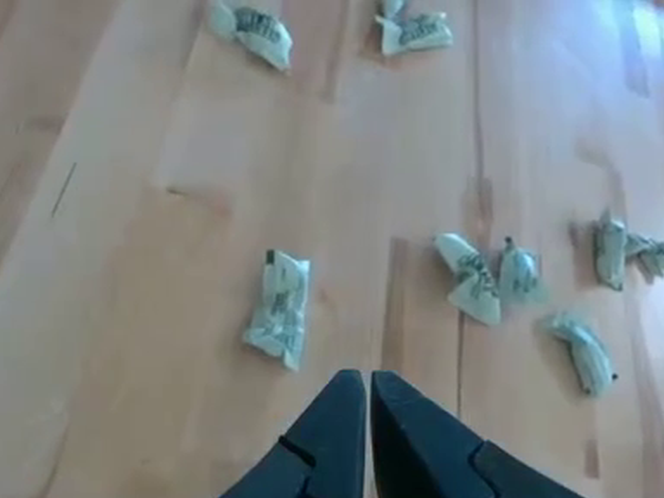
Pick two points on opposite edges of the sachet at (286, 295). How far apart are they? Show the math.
True span ≈ 4.9 cm
Edges: (269, 356), (298, 258)
Apparent span = √((298 - 269)² + (356 - 258)²) = 102 px
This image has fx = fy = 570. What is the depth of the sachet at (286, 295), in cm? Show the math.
Depth = focal length × true span / apparent span = 570 × 4.9 / 102 = 27.4 cm
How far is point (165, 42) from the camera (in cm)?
31.4
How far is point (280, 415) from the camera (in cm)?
25.4
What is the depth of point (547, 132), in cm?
39.5
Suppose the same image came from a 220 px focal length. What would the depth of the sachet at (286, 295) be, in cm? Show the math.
Depth = focal length × true span / apparent span = 220 × 4.9 / 102 = 10.6 cm
